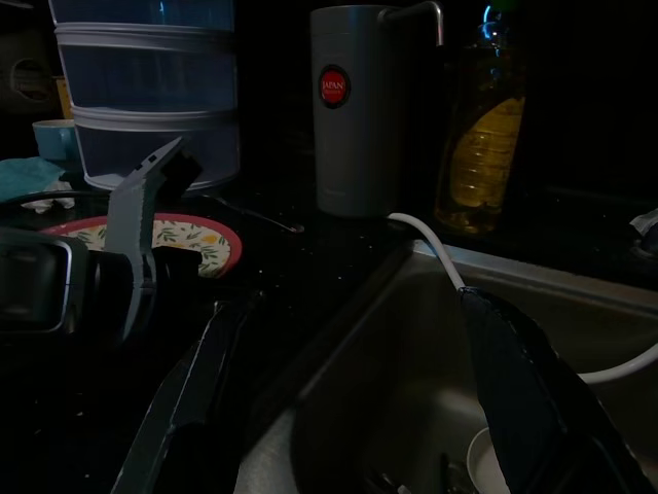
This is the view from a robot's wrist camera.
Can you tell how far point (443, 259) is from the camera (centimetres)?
46.9 cm
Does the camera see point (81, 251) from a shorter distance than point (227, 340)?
No
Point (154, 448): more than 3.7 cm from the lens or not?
Yes
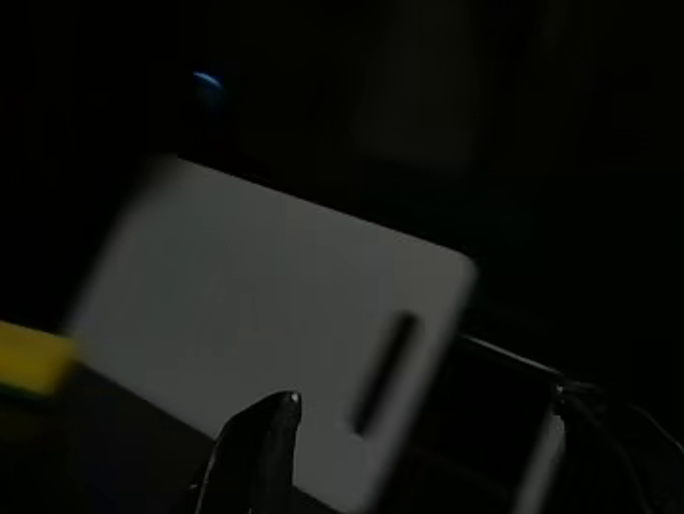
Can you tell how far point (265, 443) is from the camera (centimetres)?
9.1 cm
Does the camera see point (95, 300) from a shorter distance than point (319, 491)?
No
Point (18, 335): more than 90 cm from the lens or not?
No
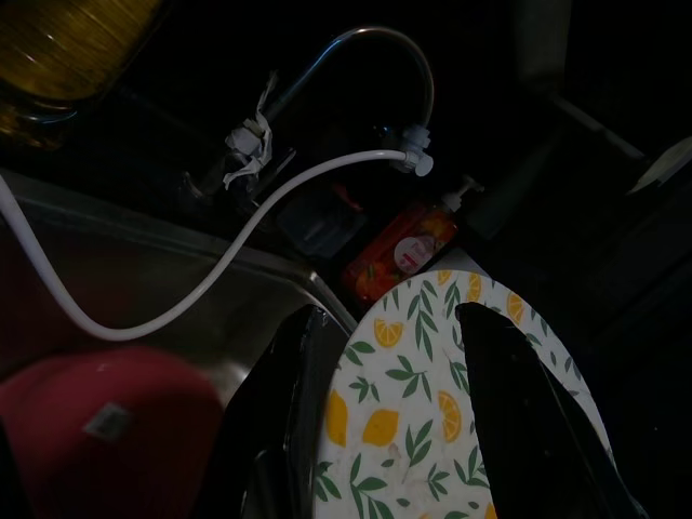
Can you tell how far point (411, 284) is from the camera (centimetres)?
17.5 cm
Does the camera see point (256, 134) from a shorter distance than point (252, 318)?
Yes
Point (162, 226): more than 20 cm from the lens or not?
Yes
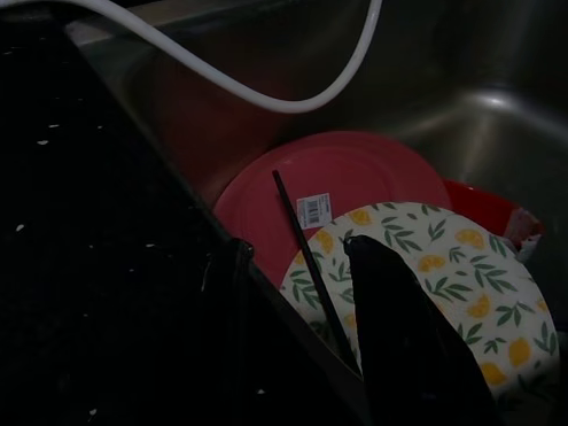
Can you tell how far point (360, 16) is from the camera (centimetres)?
42.8 cm
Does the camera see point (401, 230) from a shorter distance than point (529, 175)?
Yes
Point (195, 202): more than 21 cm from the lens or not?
No
